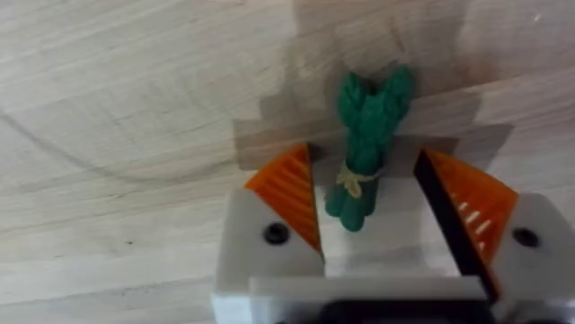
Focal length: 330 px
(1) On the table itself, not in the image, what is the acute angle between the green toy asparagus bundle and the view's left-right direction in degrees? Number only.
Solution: 78
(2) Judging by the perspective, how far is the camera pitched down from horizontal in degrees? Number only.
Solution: 57
